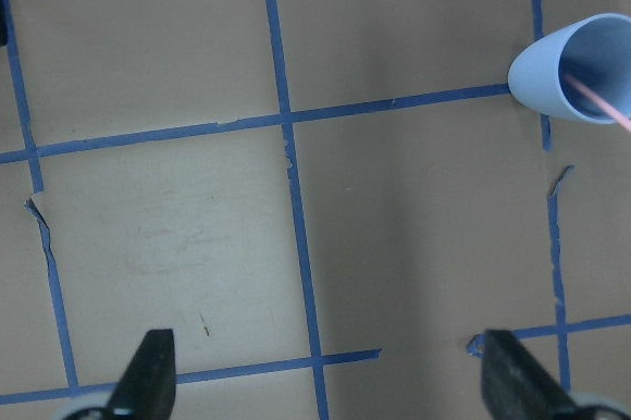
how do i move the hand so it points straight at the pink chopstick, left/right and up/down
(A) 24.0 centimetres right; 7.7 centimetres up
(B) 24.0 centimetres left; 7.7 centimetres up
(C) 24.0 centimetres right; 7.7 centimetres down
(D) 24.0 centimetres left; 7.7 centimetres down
A
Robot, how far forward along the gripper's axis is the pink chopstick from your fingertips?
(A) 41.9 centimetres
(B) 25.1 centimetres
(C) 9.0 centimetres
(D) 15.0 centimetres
B
